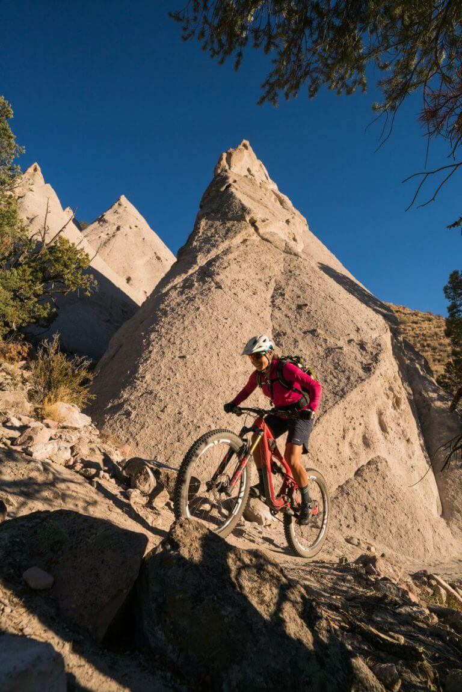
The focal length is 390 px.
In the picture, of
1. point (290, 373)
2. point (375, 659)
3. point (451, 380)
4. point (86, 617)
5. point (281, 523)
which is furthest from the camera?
point (451, 380)

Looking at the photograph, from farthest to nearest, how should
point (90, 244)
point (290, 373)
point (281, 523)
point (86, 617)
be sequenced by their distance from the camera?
point (90, 244), point (281, 523), point (290, 373), point (86, 617)

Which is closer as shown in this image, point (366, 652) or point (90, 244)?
point (366, 652)

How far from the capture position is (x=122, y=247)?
78.0 ft

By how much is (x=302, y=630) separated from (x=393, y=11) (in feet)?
18.1

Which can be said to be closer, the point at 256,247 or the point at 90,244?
the point at 256,247

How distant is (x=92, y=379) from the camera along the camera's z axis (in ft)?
27.3

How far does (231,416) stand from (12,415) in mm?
3390

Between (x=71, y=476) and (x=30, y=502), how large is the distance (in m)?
0.84

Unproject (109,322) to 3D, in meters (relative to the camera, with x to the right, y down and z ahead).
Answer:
(-4.22, -0.81, 13.61)

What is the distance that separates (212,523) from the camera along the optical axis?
13.8 ft

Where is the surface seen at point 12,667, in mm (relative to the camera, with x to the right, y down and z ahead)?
(-818, 1206, 1475)

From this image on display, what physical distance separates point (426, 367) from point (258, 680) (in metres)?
10.9

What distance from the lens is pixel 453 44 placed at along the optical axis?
389cm

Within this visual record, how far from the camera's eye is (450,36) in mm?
3953

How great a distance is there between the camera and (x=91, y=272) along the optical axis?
52.6ft

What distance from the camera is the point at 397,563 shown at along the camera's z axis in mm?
6016

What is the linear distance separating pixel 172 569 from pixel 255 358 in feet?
8.17

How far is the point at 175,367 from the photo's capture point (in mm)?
7324

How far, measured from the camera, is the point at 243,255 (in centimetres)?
994

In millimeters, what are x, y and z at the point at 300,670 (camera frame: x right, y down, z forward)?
(335, 1565, 1893)

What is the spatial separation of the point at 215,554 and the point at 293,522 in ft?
8.62

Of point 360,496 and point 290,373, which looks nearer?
point 290,373
